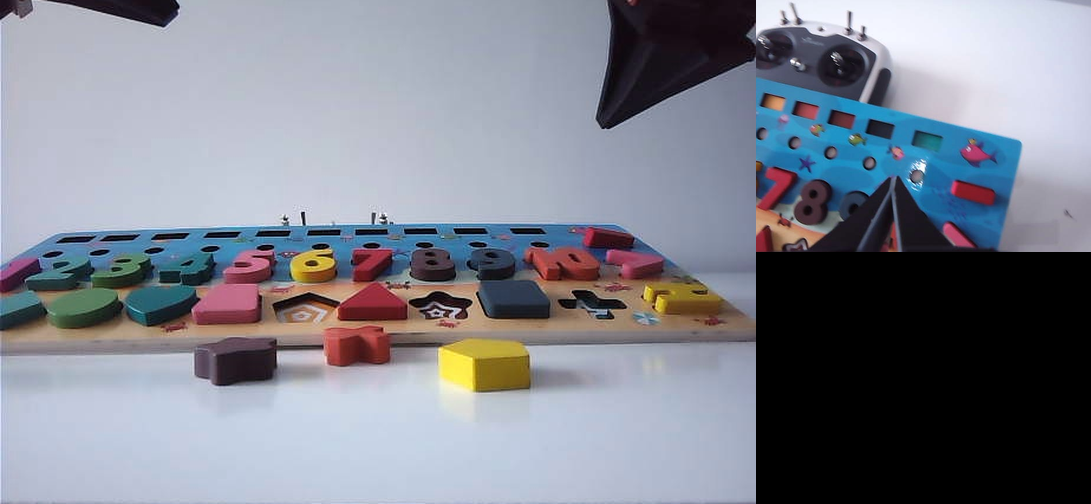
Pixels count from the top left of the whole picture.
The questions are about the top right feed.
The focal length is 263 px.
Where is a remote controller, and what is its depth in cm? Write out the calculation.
Location: (813, 55)
Edges: (758, 33), (890, 65)
Span in pixels = √((890 - 758)² + (65 - 33)²) = 136 px
Real span ≈ 16.2 cm
Depth = focal length · real span / span in pixels = 263 · 16.2 / 136 = 31.3 cm
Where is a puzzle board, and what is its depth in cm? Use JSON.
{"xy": [975, 181], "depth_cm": 22.3}
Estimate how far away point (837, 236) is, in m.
0.070
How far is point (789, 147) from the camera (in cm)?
25.7
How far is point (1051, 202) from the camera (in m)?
0.261
